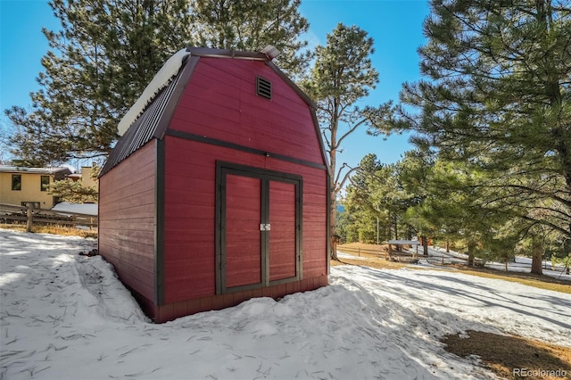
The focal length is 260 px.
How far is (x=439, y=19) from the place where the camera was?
5508mm

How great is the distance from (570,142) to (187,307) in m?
6.97

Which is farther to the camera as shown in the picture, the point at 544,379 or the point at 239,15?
the point at 239,15

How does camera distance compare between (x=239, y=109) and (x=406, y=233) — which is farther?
(x=406, y=233)

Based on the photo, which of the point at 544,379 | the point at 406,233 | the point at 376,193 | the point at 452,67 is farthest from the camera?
the point at 406,233

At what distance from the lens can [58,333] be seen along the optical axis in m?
2.97

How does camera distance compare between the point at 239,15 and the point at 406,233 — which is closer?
the point at 239,15

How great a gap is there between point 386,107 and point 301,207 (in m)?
10.0

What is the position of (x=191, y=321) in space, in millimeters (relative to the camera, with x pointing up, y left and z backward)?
(-1959, 1401, -3803)

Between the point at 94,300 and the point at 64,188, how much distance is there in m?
13.9

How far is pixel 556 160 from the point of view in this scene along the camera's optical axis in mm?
4793

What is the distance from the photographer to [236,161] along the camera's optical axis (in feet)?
15.9

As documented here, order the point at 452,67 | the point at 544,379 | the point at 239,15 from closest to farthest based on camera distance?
1. the point at 544,379
2. the point at 452,67
3. the point at 239,15

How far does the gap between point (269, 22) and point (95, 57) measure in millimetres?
7295

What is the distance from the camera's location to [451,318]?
5.84 meters

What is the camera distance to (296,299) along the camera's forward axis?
5246mm

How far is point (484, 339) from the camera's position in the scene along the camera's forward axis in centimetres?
484

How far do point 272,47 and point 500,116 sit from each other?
500 cm

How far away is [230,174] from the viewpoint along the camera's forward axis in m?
4.73

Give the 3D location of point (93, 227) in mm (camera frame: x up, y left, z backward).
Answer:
(-2410, 12220, -16234)

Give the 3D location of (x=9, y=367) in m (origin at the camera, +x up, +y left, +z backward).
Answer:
(-1.62, 2.53, -2.34)

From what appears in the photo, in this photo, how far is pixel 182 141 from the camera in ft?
13.7

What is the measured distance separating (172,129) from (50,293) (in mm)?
3104
